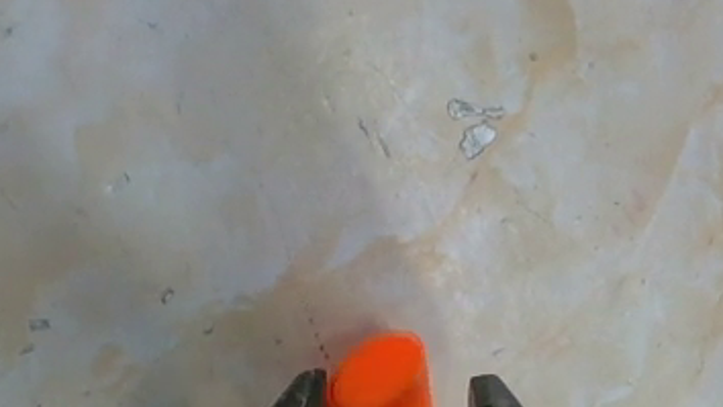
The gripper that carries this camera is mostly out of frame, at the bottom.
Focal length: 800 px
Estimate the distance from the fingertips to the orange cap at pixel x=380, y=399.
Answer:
7 millimetres.
